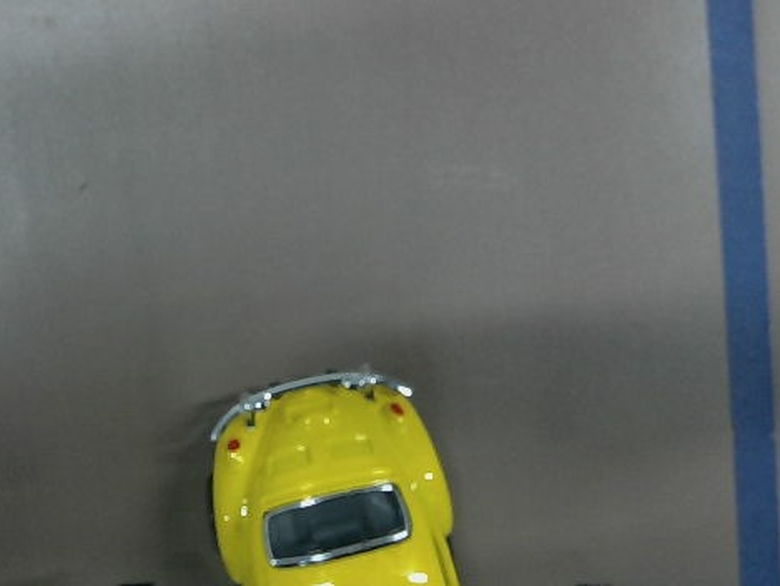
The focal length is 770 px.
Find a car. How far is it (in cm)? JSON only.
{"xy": [333, 508], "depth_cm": 14.0}
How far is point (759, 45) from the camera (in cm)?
16.3
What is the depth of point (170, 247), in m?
0.163
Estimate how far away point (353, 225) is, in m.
0.164
